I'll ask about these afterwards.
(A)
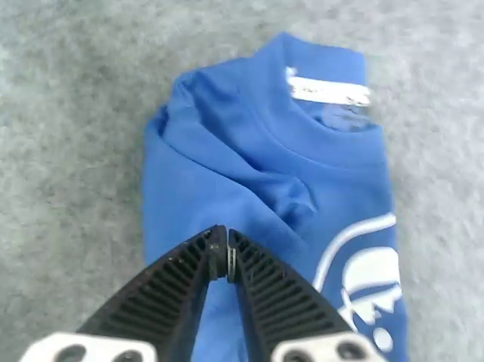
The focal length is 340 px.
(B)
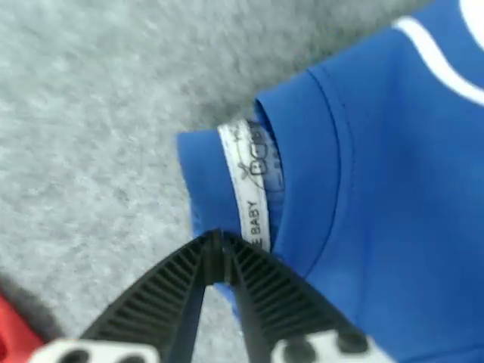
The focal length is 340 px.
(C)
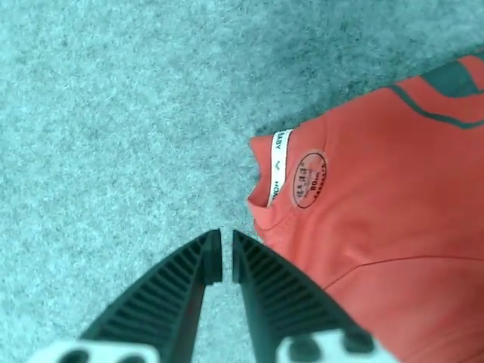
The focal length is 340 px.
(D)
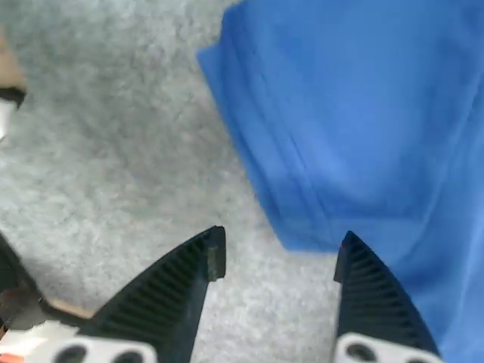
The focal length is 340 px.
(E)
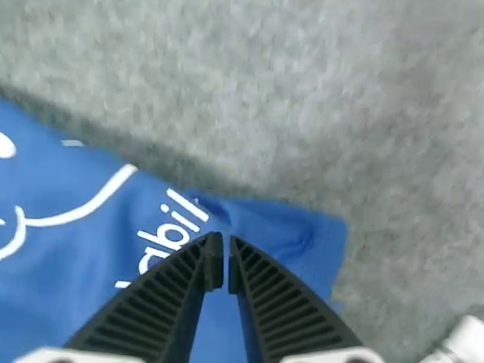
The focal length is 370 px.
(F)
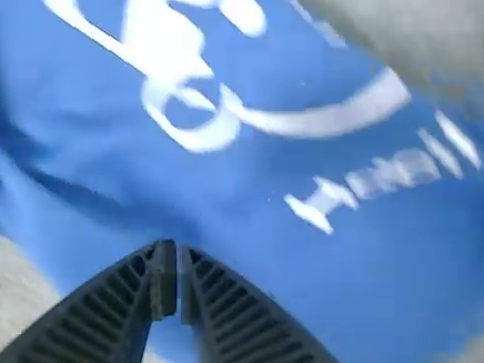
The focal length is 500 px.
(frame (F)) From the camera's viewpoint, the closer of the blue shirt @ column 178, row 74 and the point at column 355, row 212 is the blue shirt @ column 178, row 74.
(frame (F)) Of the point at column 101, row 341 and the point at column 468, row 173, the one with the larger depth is the point at column 468, row 173.
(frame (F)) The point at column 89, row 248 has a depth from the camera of 19.0cm.
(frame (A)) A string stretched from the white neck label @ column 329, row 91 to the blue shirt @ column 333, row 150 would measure 2.9cm.
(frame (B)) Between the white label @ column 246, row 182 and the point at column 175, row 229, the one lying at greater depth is the point at column 175, row 229.
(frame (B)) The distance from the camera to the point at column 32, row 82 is 15.2cm.
